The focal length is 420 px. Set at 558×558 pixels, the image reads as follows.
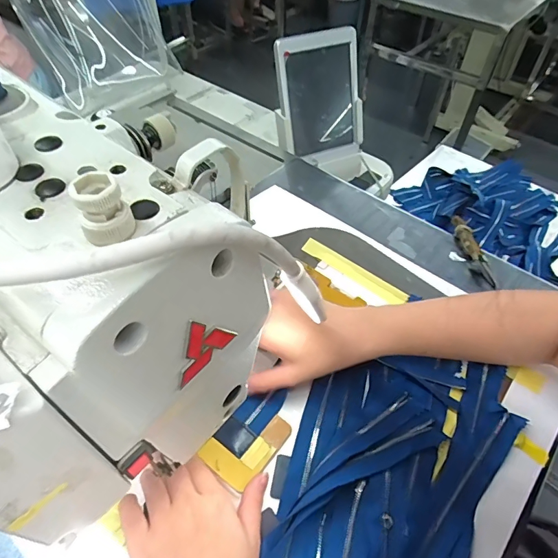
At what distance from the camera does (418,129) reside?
240.1cm

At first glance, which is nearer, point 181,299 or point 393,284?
point 181,299

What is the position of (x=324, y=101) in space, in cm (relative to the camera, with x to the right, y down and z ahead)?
(8.0, -31.7, 75.0)

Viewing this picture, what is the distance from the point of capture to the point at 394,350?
36.5cm

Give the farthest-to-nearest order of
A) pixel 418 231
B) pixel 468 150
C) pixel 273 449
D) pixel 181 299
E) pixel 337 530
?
pixel 468 150
pixel 418 231
pixel 273 449
pixel 337 530
pixel 181 299

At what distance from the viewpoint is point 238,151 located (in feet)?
2.271

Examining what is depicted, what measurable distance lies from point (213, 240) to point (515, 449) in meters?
0.358

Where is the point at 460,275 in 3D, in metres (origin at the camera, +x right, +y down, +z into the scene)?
(0.222, -0.005, 0.508)

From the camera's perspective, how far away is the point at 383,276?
0.496m

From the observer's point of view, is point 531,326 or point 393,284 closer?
point 531,326

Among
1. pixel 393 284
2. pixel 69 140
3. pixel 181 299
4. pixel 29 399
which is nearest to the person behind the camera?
pixel 29 399

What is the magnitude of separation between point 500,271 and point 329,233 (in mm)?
213

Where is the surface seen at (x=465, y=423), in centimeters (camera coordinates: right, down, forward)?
(17.3, 13.4, 38.2)

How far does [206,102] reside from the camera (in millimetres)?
1041

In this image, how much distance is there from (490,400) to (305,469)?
0.189m

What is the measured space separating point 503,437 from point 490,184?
0.742 meters

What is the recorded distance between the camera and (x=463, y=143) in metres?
2.176

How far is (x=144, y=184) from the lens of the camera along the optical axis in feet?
0.611

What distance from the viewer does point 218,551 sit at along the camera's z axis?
0.888 ft

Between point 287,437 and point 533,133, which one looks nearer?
point 287,437

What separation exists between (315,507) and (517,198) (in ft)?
2.799

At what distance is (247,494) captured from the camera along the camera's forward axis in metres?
0.328
